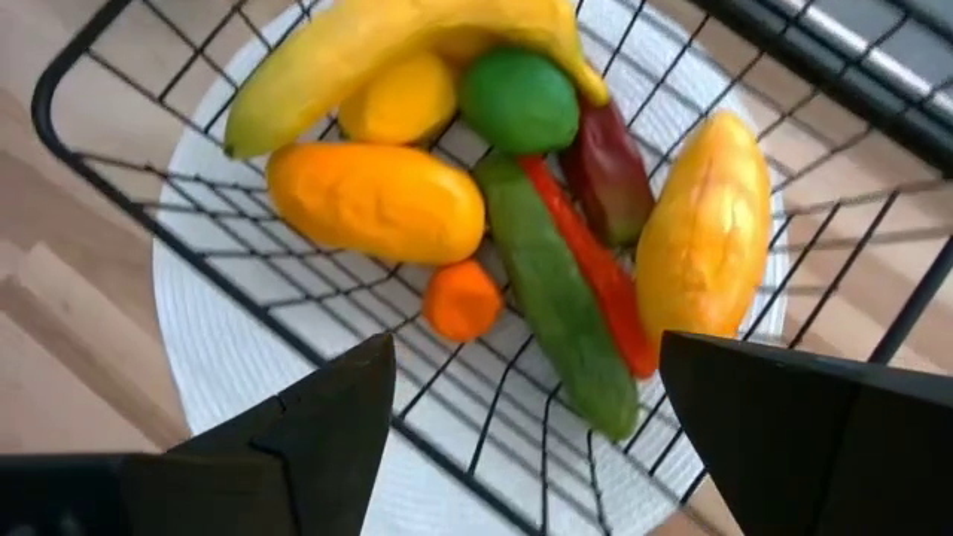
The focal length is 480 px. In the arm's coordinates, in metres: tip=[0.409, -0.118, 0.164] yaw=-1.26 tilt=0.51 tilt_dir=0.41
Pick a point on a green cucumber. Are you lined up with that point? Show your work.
Green cucumber: at (556, 298)
Where the gripper would land: (523, 343)
Offset right in the image ≈ 0.017 m
Offset up in the image ≈ 0.022 m
Image right, in the arm's axes = (cos(yaw), sin(yaw)) = (cos(-1.26), sin(-1.26)) = (0.306, -0.952)
Image up, in the arm's axes = (-sin(yaw), cos(yaw)) = (0.952, 0.306)
Move = offset right × image right + offset up × image up = 0.017 × (0.306, -0.952) + 0.022 × (0.952, 0.306) = (0.026, -0.009) m
Goal = tip + move = (0.409, -0.118) + (0.026, -0.009) = (0.435, -0.127) m
Length of the move = √(0.026² + (-0.009)²) = 0.028 m
Lined up (within 0.02 m)? 0.028 ≥ 0.02, so no
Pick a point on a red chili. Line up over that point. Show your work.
Red chili: at (597, 268)
Where the gripper would land: (523, 343)
Offset right in the image ≈ 0.038 m
Offset up in the image ≈ 0.038 m
Image right, in the arm's axes = (cos(yaw), sin(yaw)) = (cos(-1.26), sin(-1.26)) = (0.306, -0.952)
Image up, in the arm's axes = (-sin(yaw), cos(yaw)) = (0.952, 0.306)
Move = offset right × image right + offset up × image up = 0.038 × (0.306, -0.952) + 0.038 × (0.952, 0.306) = (0.048, -0.025) m
Goal = tip + move = (0.409, -0.118) + (0.048, -0.025) = (0.457, -0.143) m
Length of the move = √(0.048² + (-0.025)²) = 0.054 m
Lined up before moving (within 0.02 m)? 0.054 ≥ 0.02, so no
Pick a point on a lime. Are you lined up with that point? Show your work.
Lime: at (518, 99)
Where the gripper would land: (523, 343)
Offset right in the image ≈ -0.001 m
Offset up in the image ≈ 0.117 m
Image right, in the arm's axes = (cos(yaw), sin(yaw)) = (cos(-1.26), sin(-1.26)) = (0.306, -0.952)
Image up, in the arm's axes = (-sin(yaw), cos(yaw)) = (0.952, 0.306)
Move = offset right × image right + offset up × image up = -0.001 × (0.306, -0.952) + 0.117 × (0.952, 0.306) = (0.111, 0.037) m
Goal = tip + move = (0.409, -0.118) + (0.111, 0.037) = (0.520, -0.081) m
Length of the move = √(0.111² + 0.037²) = 0.117 m
Lined up (within 0.02 m)? 0.117 ≥ 0.02, so no
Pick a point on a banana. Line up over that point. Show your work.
Banana: at (390, 48)
Where the gripper would land: (523, 343)
Offset right in the image ≈ -0.061 m
Offset up in the image ≈ 0.134 m
Image right, in the arm's axes = (cos(yaw), sin(yaw)) = (cos(-1.26), sin(-1.26)) = (0.306, -0.952)
Image up, in the arm's axes = (-sin(yaw), cos(yaw)) = (0.952, 0.306)
Move = offset right × image right + offset up × image up = -0.061 × (0.306, -0.952) + 0.134 × (0.952, 0.306) = (0.109, 0.099) m
Goal = tip + move = (0.409, -0.118) + (0.109, 0.099) = (0.518, -0.019) m
Length of the move = √(0.109² + 0.099²) = 0.147 m
Lined up before moving (within 0.02 m)? 0.147 ≥ 0.02, so no
